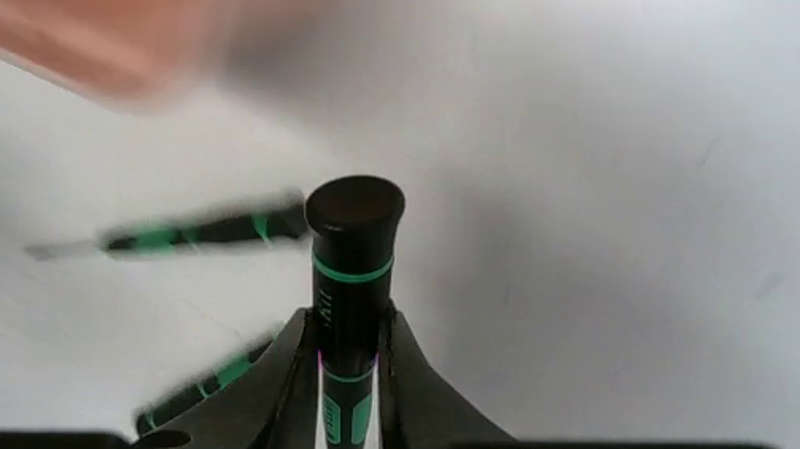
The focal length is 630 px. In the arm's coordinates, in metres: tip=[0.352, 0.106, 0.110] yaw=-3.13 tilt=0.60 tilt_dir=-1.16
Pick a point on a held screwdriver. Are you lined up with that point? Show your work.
Held screwdriver: pixel (352, 308)
Going straight down, the gripper lands at: (427, 216)
Offset right in the picture ≈ 0.006 m (as if seen from straight overhead; perspective puts the point's pixel left of the landing spot)
Offset up in the picture ≈ 0.012 m (as if seen from straight overhead; perspective puts the point's pixel below the landing spot)
Picture right, in the arm's axes = (cos(yaw), sin(yaw)) = (cos(-3.13), sin(-3.13)) = (-1.000, -0.012)
Picture up, in the arm's axes = (-sin(yaw), cos(yaw)) = (0.012, -1.000)
Move = offset right × picture right + offset up × picture up = 0.006 × (-1.000, -0.012) + 0.012 × (0.012, -1.000) = (-0.006, -0.012) m
New position = tip + move = (0.352, 0.106) + (-0.006, -0.012) = (0.346, 0.094) m
Length of the move = √((-0.006)² + (-0.012)²) = 0.013 m
Lined up (within 0.02 m)? 0.013 < 0.02, so yes
